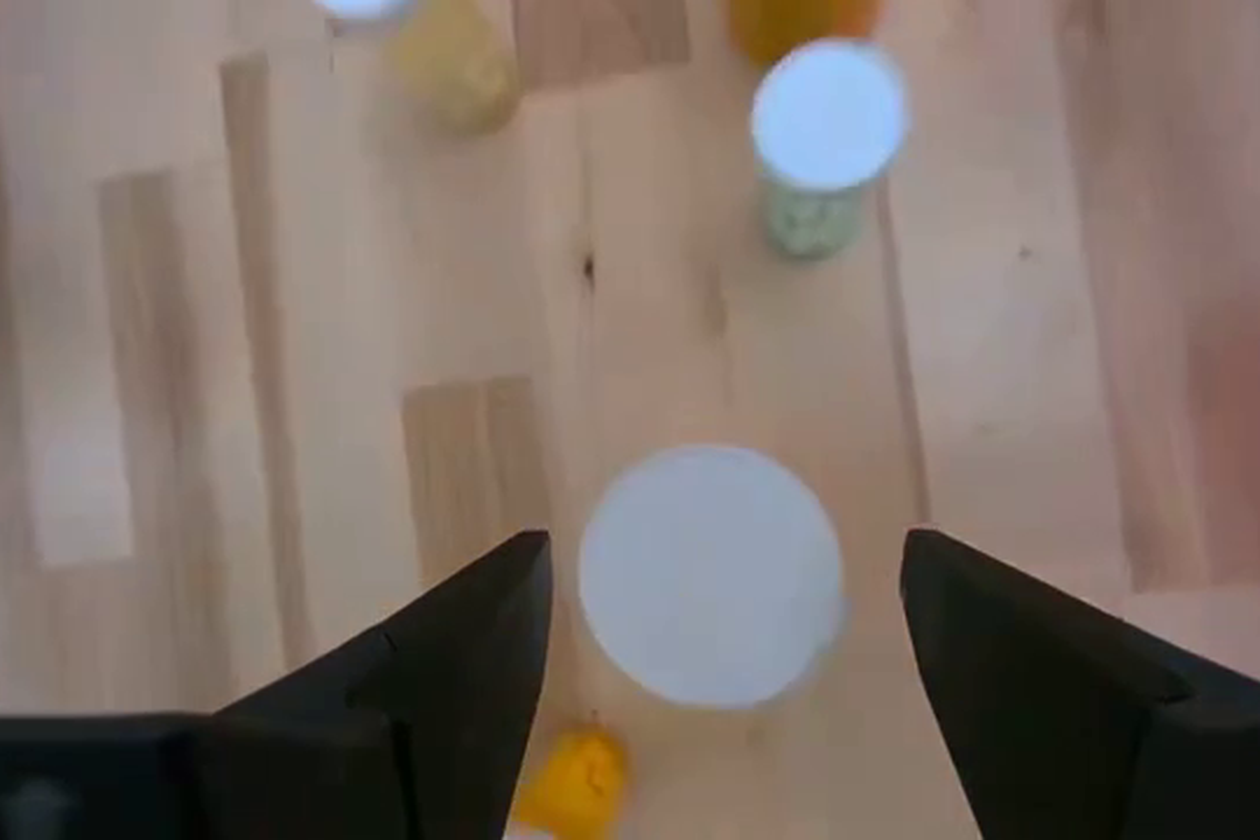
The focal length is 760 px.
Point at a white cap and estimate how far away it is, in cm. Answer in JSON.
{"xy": [831, 117], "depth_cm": 12.9}
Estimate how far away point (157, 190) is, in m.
0.220
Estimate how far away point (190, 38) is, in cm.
21.9
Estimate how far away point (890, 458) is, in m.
0.190
